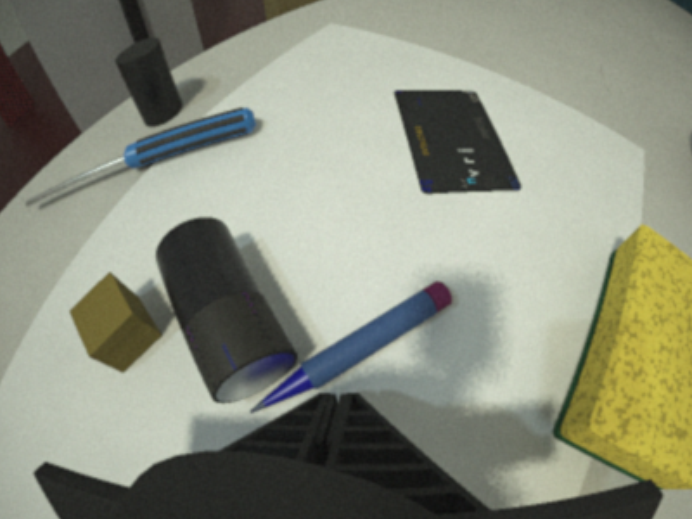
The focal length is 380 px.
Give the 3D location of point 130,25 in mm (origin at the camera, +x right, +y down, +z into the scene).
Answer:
(-814, -872, 1053)

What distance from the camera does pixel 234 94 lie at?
0.730 feet

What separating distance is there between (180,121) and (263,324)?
6.63 inches

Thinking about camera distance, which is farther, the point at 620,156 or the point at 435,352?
the point at 620,156

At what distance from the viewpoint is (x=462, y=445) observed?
0.118 meters

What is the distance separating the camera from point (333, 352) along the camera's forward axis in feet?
0.418

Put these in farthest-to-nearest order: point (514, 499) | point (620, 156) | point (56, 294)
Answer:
point (620, 156) → point (56, 294) → point (514, 499)

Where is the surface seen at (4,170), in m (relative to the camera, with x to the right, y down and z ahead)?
(-1.739, -0.502, 1.324)

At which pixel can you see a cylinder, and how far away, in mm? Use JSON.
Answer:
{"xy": [149, 82], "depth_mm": 188}

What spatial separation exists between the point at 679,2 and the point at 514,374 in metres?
1.080

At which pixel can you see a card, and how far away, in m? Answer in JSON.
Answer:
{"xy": [454, 142], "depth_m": 0.191}

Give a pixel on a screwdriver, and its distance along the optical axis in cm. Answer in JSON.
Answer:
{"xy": [170, 144], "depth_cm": 18.6}

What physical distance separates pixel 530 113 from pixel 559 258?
0.110 m

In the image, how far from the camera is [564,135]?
0.653 feet

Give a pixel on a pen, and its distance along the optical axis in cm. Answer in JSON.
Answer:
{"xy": [360, 343], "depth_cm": 12.8}

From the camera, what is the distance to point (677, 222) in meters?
0.169

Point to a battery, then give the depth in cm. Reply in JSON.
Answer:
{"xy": [222, 310], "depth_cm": 11.3}

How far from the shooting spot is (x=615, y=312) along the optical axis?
0.118m

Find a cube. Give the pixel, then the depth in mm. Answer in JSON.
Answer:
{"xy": [115, 324], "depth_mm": 121}

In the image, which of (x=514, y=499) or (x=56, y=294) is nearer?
(x=514, y=499)

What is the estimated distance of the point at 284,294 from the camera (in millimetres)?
151

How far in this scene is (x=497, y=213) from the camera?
0.168 meters

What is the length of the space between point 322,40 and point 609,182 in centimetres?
22.3
